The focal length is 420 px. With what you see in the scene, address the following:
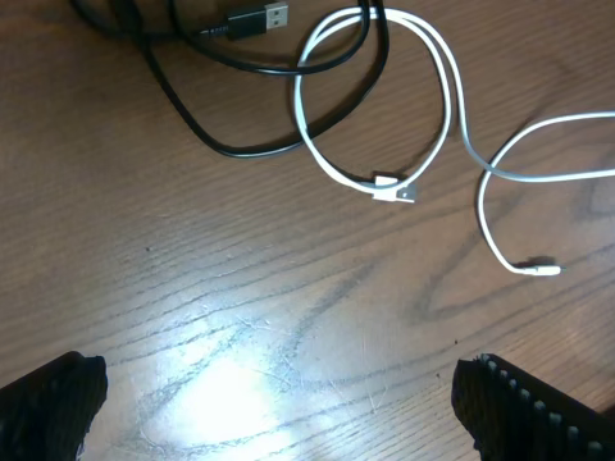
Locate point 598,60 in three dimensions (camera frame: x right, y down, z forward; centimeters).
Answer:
(19.7, -11.5, 29.1)

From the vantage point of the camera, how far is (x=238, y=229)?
233 mm

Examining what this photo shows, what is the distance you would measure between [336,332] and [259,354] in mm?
49

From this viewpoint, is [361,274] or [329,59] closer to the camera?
[329,59]

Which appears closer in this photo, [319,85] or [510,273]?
[319,85]

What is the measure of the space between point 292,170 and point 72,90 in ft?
0.397

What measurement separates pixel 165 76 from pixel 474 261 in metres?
0.221

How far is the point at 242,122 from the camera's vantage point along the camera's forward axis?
0.744 feet

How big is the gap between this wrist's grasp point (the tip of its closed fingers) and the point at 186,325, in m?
0.151

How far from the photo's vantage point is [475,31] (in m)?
0.262

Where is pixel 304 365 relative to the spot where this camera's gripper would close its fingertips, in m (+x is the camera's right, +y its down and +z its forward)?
(0.004, 0.049, 0.161)

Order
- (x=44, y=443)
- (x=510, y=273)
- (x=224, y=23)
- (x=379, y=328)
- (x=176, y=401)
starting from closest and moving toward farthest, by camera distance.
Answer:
(x=44, y=443) < (x=224, y=23) < (x=176, y=401) < (x=379, y=328) < (x=510, y=273)

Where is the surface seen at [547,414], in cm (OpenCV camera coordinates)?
(4.0, 3.1, 7.1)

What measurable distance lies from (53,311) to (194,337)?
0.246ft

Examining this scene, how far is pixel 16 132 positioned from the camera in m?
0.195

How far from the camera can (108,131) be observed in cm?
20.7

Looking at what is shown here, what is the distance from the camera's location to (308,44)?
229 mm

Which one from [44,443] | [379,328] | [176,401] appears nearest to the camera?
[44,443]

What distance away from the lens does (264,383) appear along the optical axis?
24.9cm

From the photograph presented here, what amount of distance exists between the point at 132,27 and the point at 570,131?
28.3cm

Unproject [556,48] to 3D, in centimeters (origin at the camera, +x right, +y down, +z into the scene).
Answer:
(16.3, -12.0, 28.0)

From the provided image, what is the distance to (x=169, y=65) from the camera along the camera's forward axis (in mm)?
212

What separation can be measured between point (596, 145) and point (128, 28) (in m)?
0.309

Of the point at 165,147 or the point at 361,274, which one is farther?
the point at 361,274

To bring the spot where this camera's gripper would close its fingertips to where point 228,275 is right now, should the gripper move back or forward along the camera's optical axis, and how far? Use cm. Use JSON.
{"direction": "forward", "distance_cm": 14.0}

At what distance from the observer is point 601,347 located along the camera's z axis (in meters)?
0.326

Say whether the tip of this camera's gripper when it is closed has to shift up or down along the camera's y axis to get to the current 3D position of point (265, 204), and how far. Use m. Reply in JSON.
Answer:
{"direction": "up", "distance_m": 0.049}
